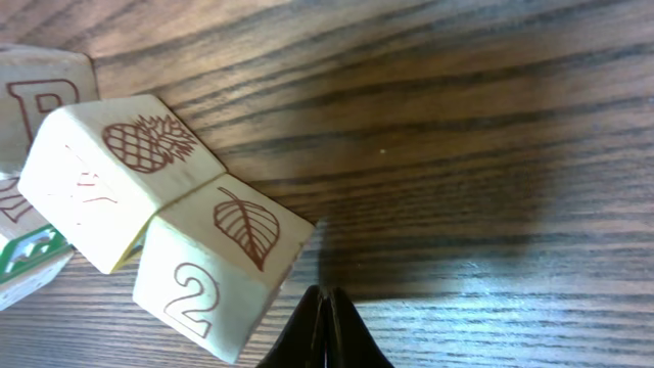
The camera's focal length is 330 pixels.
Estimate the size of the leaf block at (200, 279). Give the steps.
Actual size: about 3.8 cm
Opposite edges: (172, 327), (254, 191)
Size in the image = sqrt((254 - 172)^2 + (327 - 191)^2) = 159 px
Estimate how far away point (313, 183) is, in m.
0.089
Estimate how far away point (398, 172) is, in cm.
8.1
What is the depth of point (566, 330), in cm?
8.2
